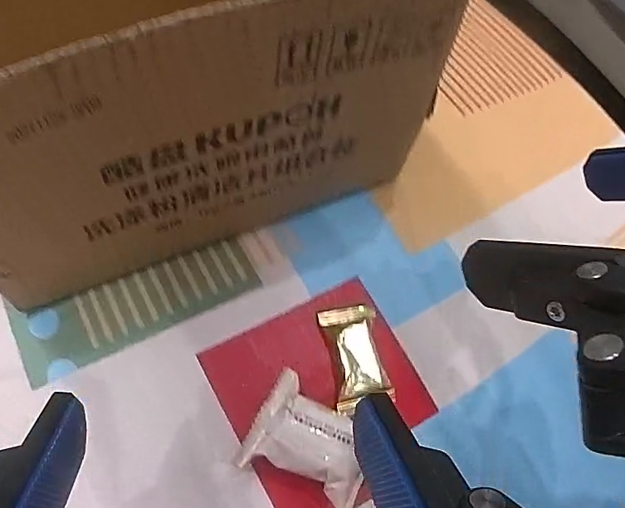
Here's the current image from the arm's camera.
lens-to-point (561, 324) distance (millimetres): 102
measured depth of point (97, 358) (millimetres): 236
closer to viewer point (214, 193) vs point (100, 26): point (214, 193)
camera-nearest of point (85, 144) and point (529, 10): point (85, 144)
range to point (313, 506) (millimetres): 220
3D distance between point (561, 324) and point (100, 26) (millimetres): 284
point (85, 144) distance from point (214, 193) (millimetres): 74
